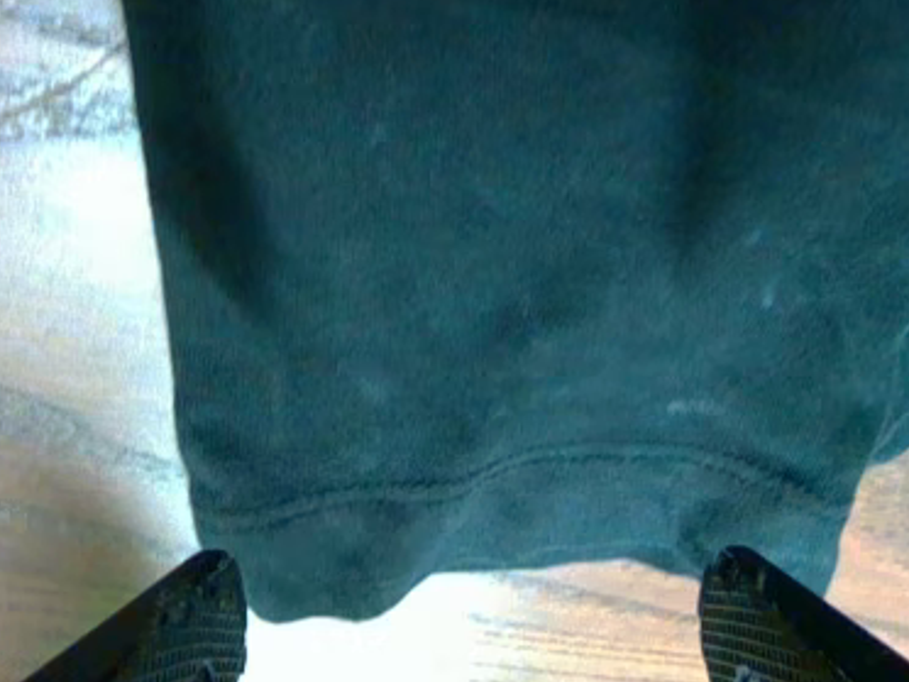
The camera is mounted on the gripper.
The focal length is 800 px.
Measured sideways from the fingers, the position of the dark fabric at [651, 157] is 26 mm to the right.
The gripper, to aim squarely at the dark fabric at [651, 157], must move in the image up.
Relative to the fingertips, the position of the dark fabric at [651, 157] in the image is higher.
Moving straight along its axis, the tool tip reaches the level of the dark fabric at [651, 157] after 41 mm.
